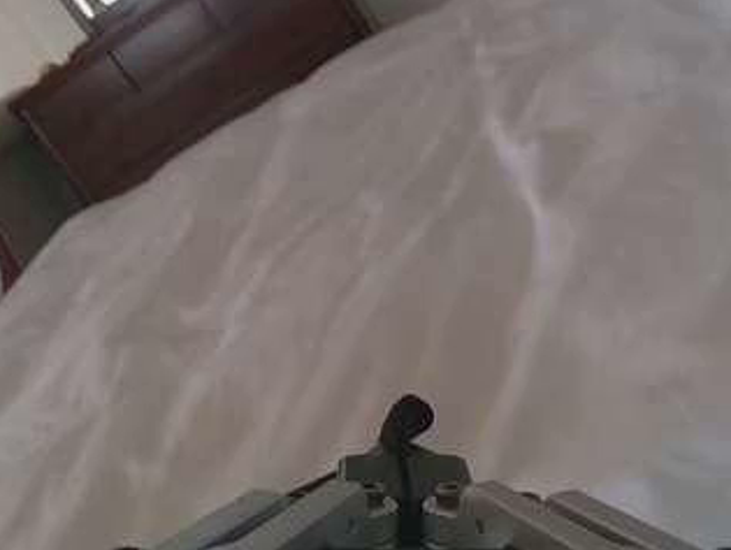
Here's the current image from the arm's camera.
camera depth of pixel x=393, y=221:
71.2 centimetres
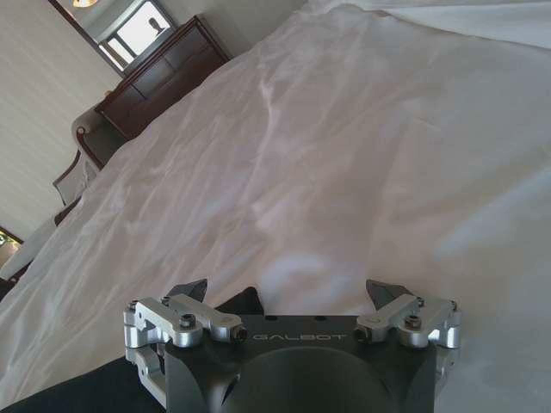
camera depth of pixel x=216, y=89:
109.0 centimetres
